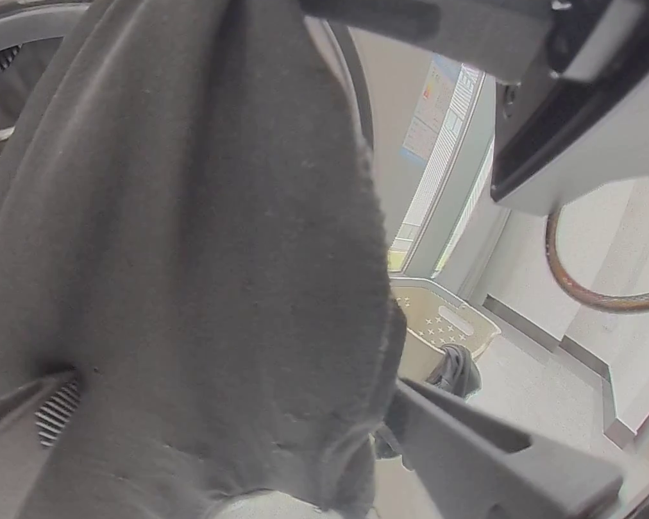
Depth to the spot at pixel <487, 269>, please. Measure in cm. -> 217.0
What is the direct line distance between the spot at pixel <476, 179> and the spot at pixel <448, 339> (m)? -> 1.288
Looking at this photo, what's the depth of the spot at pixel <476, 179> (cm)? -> 189.7
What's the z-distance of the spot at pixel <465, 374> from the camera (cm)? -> 58.1
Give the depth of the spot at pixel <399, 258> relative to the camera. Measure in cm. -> 199.2
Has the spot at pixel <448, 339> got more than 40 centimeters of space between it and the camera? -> yes
